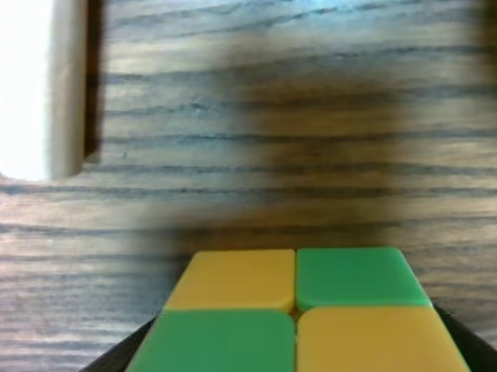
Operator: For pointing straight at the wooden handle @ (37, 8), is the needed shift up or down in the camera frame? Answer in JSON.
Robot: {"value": "up"}
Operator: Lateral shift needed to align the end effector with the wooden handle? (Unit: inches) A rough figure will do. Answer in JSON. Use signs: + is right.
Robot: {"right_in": -2}
